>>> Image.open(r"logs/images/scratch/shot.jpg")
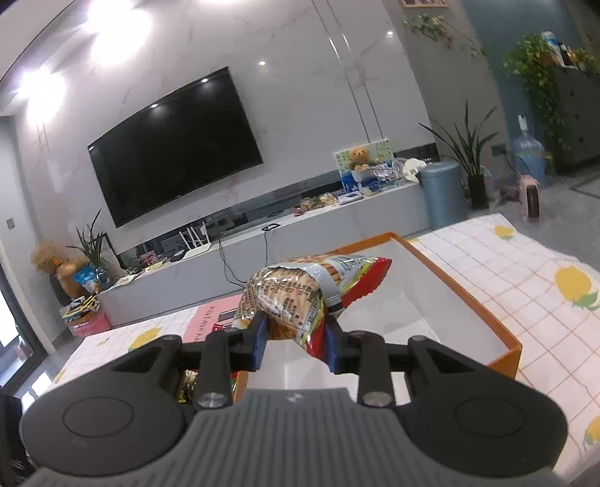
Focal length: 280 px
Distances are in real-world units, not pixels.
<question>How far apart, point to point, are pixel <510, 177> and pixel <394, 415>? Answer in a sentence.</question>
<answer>I'd say 2.43 m.</answer>
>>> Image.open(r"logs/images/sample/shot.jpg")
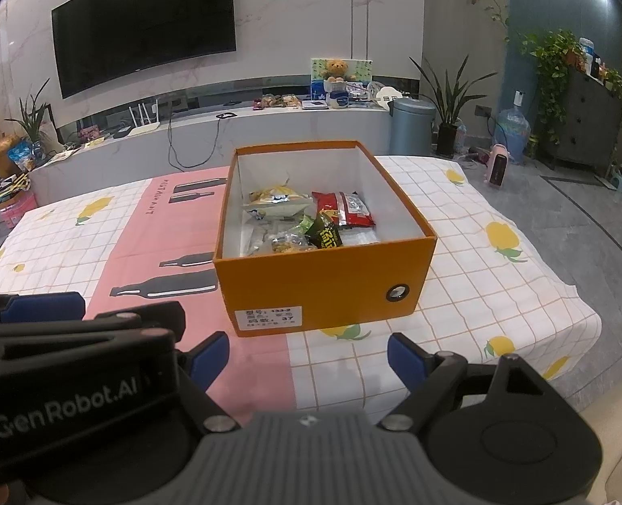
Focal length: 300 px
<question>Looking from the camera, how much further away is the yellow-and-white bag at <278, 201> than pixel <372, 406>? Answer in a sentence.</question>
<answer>The gap is 0.17 m.</answer>
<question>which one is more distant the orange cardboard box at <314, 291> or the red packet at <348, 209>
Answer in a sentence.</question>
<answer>The more distant is the red packet.</answer>
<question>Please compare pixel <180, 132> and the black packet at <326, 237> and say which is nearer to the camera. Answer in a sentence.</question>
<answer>The black packet at <326, 237> is closer to the camera.</answer>
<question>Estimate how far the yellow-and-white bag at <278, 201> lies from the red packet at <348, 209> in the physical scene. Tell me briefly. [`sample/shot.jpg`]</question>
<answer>Best guess: 0.11 m.</answer>
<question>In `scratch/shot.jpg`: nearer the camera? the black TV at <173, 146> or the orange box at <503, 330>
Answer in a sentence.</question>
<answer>I'd say the orange box.</answer>
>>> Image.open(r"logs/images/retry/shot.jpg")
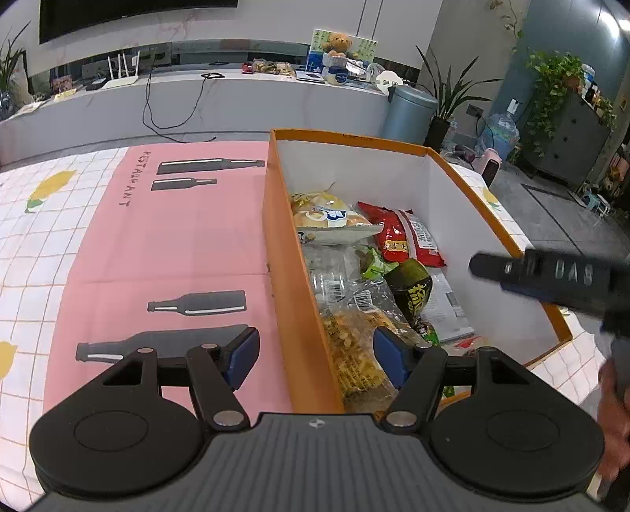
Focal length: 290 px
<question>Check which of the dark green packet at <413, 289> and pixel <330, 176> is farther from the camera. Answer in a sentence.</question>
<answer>Pixel <330, 176> is farther.</answer>
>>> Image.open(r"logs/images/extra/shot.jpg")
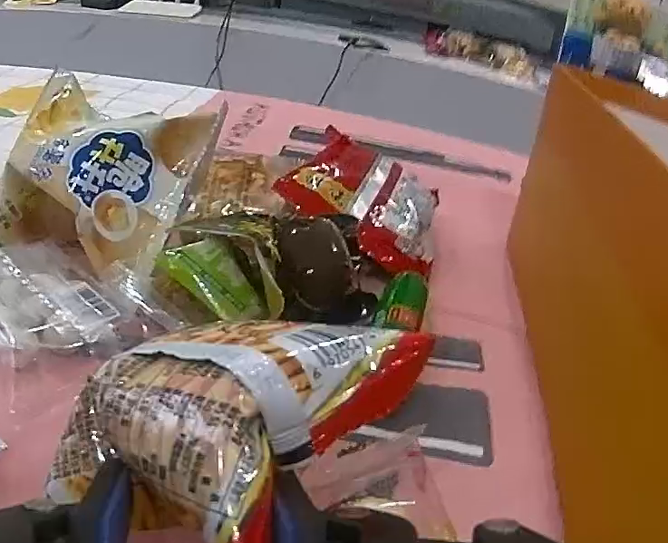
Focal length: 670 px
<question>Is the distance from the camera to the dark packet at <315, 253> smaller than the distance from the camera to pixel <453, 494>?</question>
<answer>no</answer>
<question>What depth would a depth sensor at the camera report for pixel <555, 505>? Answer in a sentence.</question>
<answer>Its depth is about 0.21 m.</answer>
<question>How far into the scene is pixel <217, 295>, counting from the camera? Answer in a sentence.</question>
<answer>Its depth is about 0.23 m.</answer>
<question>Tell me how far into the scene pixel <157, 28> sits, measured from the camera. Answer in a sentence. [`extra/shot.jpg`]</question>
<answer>Pixel <157, 28> sits about 1.50 m away.</answer>
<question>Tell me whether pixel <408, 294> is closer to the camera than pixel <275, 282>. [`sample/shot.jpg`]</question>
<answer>no</answer>
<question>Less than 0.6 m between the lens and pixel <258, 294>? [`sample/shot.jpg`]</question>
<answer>yes</answer>
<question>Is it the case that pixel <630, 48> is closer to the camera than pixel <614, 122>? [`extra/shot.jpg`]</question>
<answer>no</answer>
